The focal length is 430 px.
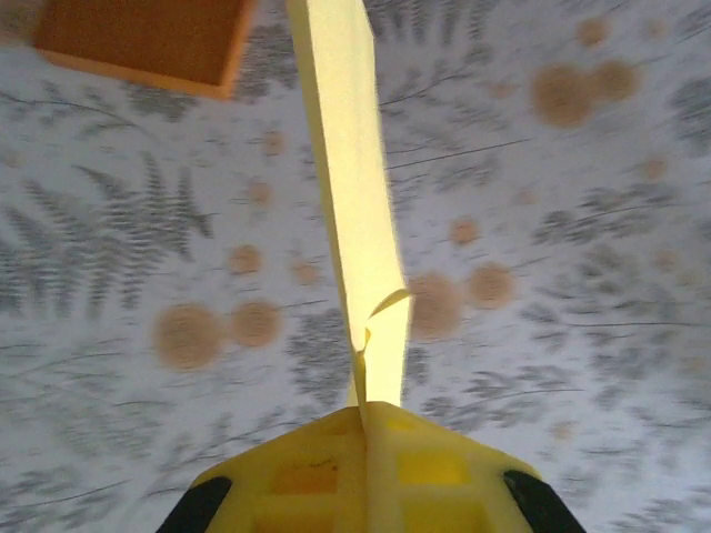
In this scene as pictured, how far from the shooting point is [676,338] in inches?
10.82

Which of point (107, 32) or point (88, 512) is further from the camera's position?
point (107, 32)

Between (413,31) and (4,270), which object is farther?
(413,31)

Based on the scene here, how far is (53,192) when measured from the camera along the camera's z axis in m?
0.269

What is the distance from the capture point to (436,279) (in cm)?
27.3

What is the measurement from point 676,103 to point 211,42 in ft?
1.036

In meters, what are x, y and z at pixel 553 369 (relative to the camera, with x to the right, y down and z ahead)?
(0.121, 0.064, 0.268)

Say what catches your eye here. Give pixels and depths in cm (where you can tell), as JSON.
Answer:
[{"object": "creased pale-yellow paper", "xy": [353, 189]}, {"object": "floral worktop", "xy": [579, 278], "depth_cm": 27.7}]

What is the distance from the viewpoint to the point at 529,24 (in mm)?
301

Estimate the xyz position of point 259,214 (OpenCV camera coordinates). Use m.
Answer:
(-0.063, -0.033, 0.273)

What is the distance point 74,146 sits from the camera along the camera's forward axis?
27.4 centimetres

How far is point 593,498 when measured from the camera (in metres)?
0.258

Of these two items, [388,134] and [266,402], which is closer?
[266,402]

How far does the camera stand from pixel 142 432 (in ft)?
0.826

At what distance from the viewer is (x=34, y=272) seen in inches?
10.29

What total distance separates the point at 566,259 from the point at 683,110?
140 mm

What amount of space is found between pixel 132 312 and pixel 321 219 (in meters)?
0.128

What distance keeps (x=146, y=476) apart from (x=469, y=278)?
0.226 metres
